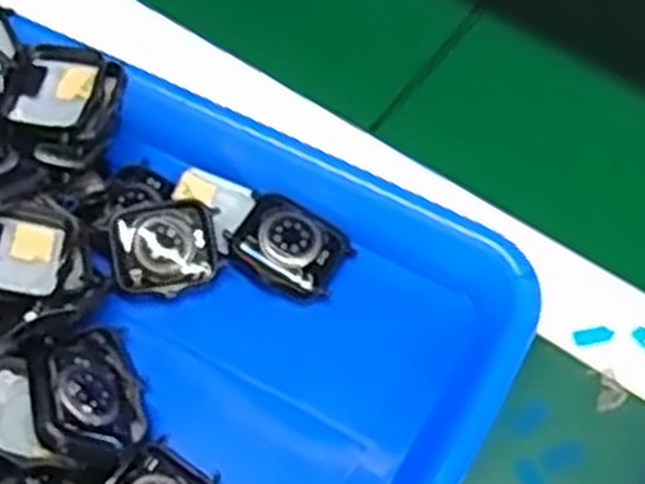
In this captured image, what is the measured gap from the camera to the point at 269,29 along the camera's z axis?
128.8 cm

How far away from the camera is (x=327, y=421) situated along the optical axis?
0.39 metres

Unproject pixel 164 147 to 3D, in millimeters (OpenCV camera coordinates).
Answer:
(-70, -41, 438)

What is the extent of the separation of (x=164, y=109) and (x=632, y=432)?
226 millimetres

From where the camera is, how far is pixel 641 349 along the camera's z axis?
0.41 meters

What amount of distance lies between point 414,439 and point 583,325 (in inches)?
3.40

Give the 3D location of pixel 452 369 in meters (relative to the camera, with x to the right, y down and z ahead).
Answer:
(0.048, 0.048, 0.391)

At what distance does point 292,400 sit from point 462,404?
0.215ft

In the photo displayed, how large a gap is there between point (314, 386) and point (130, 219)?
9.9cm

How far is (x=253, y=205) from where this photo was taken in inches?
16.56

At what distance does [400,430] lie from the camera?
1.265 ft

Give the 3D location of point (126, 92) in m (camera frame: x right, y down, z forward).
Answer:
(-0.083, -0.063, 0.422)

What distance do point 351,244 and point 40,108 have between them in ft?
0.46

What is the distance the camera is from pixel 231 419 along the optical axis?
38.6 centimetres

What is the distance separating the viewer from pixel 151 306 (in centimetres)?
40.0

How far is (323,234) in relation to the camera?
1.350 feet

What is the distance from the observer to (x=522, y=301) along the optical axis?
1.273 ft
